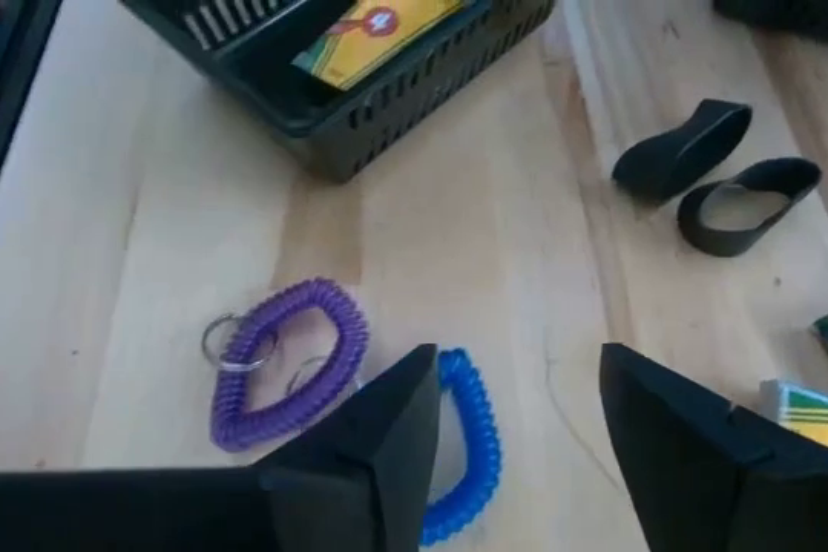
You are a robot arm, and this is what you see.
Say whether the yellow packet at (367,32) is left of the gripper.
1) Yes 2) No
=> 1)
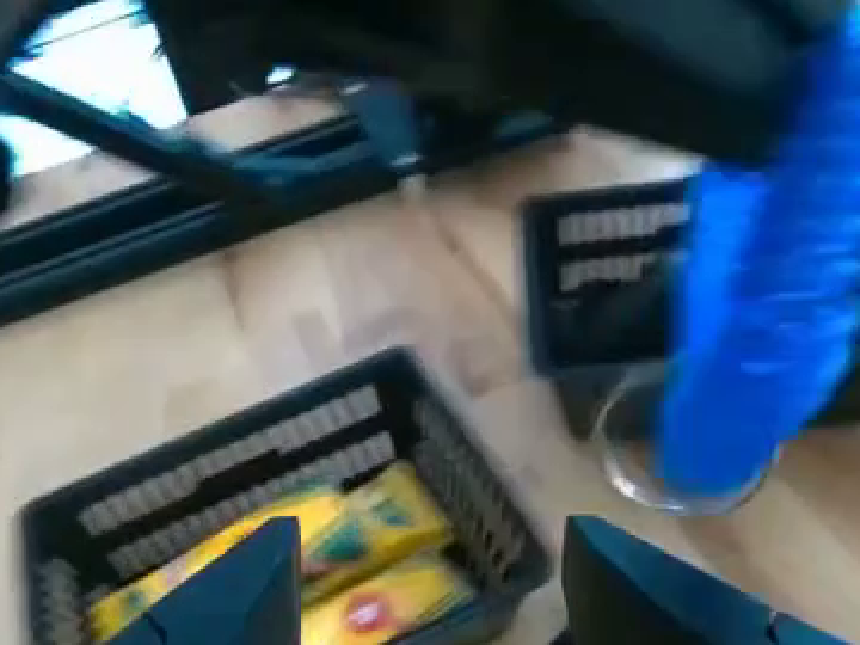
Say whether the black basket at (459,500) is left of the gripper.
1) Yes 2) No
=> 2)
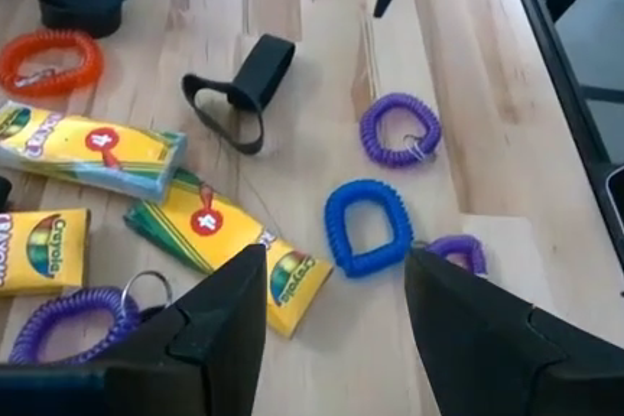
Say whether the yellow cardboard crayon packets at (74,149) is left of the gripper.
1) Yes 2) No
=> 1)
